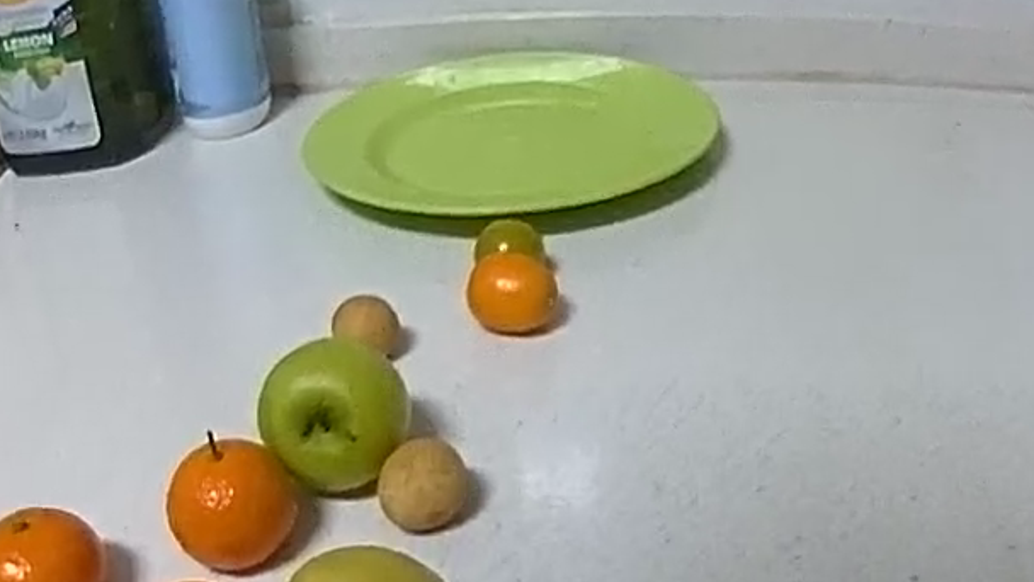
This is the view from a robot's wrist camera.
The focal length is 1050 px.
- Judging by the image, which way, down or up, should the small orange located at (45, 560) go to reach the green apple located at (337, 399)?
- Up.
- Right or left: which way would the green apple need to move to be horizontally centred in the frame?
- Right.
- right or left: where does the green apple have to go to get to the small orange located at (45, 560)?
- Left.
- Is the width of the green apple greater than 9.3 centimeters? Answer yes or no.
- No.
